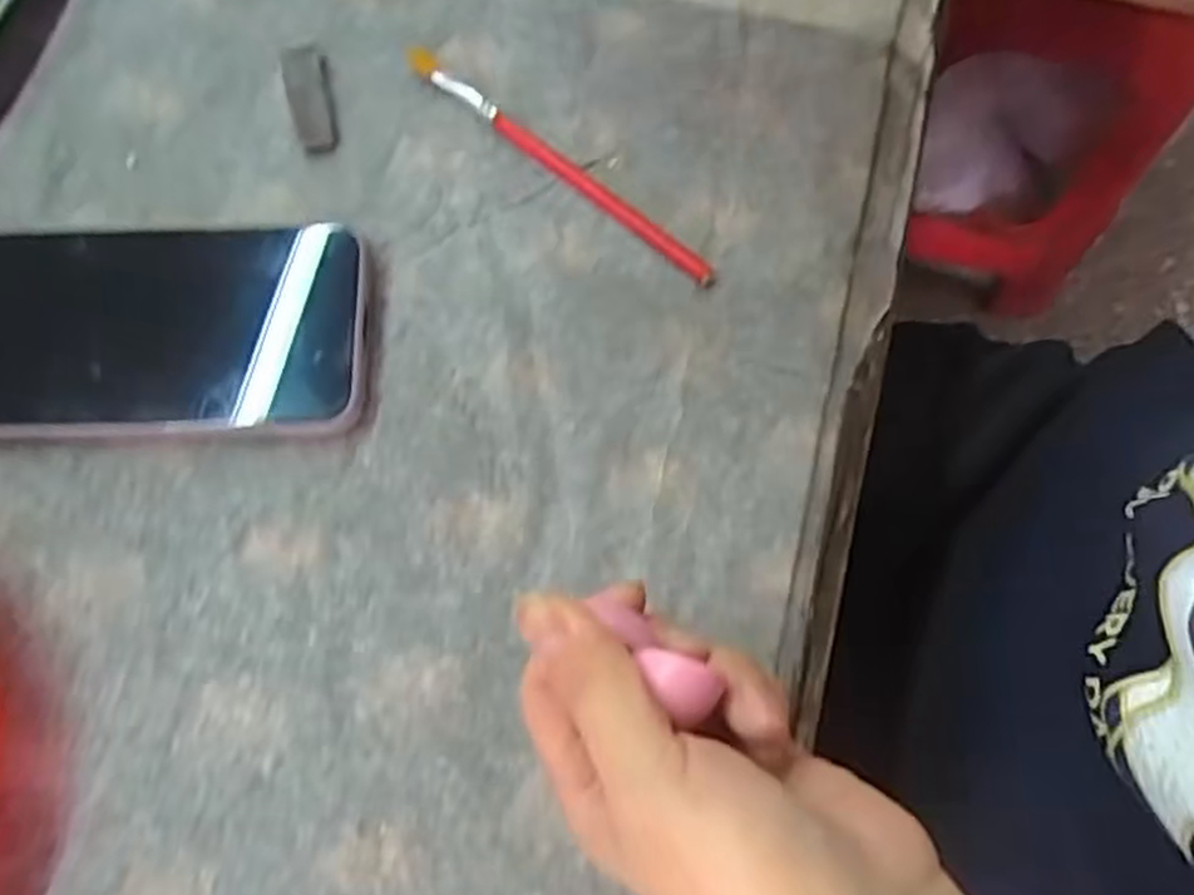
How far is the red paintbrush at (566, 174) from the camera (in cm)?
31.9
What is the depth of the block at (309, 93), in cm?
32.9
